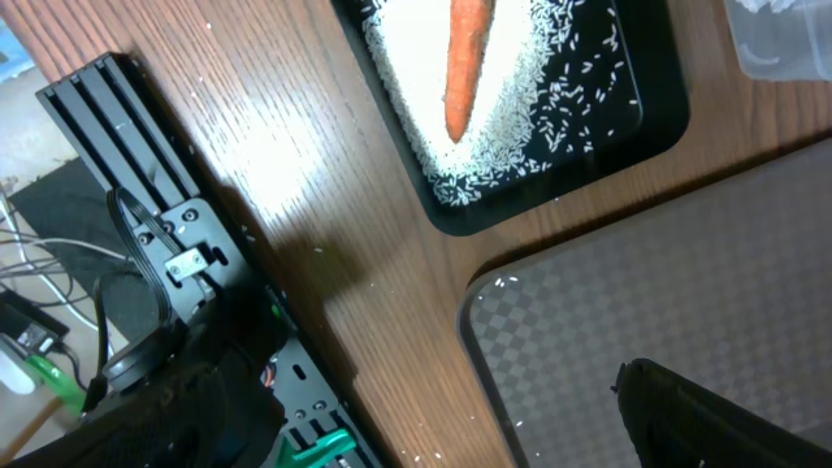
does the carrot fall within 34cm of gripper tips
Reply YES or NO.

YES

